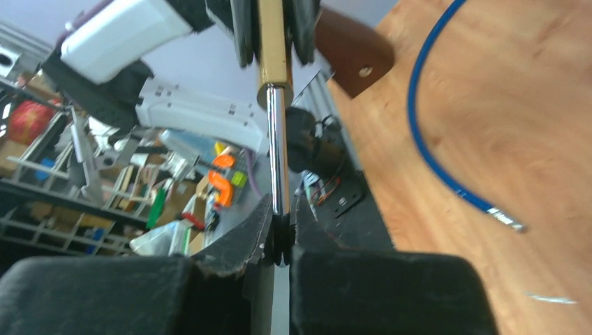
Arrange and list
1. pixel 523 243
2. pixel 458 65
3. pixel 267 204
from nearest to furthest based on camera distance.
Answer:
pixel 267 204 → pixel 523 243 → pixel 458 65

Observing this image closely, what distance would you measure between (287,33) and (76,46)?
334 millimetres

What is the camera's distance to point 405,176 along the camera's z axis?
0.414 m

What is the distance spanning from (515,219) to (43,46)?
0.853 m

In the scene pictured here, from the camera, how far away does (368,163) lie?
1.583 feet

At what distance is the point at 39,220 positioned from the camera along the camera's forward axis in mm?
3850

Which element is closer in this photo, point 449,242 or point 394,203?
point 449,242

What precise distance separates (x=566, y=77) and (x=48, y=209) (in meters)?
5.079

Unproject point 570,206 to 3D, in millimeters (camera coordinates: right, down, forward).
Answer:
(244, 35, 261)

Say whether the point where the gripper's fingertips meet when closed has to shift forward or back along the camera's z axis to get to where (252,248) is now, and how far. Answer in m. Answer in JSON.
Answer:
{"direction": "back", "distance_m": 0.069}

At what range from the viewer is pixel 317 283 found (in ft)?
0.105

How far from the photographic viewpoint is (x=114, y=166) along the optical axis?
32.20 inches

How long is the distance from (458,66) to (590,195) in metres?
0.233

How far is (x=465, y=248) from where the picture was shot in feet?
1.035

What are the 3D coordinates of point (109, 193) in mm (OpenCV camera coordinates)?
(-2417, 367, 3927)

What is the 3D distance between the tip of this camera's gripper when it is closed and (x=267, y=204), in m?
0.027

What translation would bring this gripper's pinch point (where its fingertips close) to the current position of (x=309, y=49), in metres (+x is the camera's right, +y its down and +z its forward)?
(0.012, -0.061, -0.038)

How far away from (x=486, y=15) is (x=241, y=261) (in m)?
0.499

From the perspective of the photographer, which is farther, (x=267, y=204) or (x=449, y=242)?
(x=449, y=242)

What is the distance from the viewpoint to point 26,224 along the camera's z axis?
148.52 inches

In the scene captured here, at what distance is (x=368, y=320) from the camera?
0.098 ft

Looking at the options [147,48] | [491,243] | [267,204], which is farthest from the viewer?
[147,48]

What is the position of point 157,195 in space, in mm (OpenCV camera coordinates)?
(-1391, 300, 3063)

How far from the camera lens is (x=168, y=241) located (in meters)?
2.808

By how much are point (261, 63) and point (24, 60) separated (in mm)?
762

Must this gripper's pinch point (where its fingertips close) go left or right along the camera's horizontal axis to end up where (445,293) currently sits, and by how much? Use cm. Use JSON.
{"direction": "right", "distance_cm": 2.2}

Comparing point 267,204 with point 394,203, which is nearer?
point 267,204
